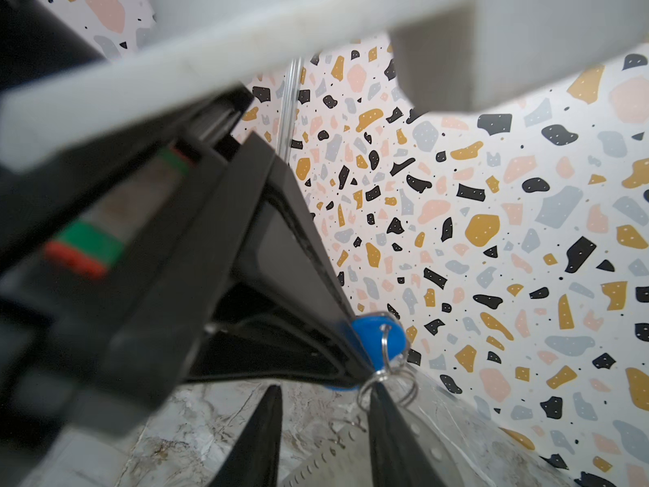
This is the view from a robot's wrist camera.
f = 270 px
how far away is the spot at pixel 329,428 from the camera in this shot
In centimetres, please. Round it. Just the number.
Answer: 45
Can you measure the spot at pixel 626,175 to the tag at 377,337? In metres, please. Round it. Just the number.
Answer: 0.56
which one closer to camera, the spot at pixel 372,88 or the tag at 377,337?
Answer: tag at 377,337
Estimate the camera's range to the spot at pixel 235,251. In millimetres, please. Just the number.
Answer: 50
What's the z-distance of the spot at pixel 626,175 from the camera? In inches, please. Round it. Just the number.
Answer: 16
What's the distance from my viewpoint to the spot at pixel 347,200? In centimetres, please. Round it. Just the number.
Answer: 73
